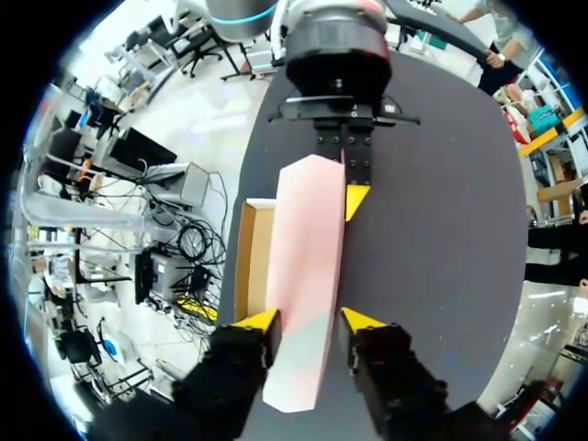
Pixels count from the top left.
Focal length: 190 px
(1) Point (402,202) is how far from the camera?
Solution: 289 mm
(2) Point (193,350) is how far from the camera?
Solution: 1113 mm
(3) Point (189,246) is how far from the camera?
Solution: 1020 mm
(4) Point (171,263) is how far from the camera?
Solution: 860 mm
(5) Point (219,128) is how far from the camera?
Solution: 1192 mm
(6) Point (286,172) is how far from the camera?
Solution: 130 mm
